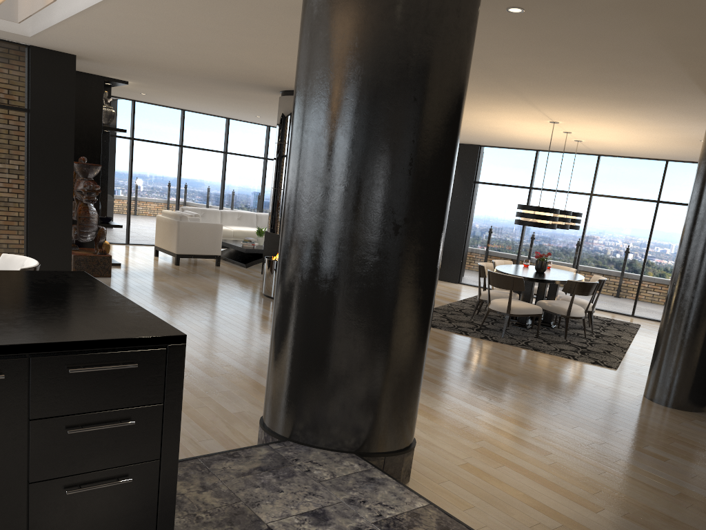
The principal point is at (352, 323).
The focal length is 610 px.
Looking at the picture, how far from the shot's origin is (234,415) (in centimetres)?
418

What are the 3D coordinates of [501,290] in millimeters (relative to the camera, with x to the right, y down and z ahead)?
(2263, -505, 9269)

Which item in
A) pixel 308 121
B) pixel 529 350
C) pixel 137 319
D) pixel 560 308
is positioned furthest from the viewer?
pixel 560 308

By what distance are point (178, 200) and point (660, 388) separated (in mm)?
9873

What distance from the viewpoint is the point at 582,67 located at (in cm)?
475

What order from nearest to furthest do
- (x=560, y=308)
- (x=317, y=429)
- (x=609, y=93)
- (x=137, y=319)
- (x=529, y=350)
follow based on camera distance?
(x=137, y=319), (x=317, y=429), (x=609, y=93), (x=529, y=350), (x=560, y=308)

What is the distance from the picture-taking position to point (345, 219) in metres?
3.03

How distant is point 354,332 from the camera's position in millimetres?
3141

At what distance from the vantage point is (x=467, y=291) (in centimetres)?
1147

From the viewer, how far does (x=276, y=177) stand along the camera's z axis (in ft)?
26.7

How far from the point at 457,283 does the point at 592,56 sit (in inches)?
317

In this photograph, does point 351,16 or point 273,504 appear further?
point 351,16

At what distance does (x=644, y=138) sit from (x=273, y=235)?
5.67m

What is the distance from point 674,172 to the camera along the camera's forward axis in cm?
1030

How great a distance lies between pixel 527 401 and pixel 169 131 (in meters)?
9.64

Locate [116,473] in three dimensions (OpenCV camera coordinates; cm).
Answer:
(-76, 49, 197)

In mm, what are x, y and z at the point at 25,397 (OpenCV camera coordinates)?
(-936, 211, 1741)

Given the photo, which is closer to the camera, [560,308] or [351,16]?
[351,16]

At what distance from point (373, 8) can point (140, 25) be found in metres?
3.25

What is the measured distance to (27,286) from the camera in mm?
2425

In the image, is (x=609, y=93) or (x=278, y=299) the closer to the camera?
(x=278, y=299)

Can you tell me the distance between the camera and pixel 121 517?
2021 mm

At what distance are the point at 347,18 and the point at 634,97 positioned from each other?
3857mm
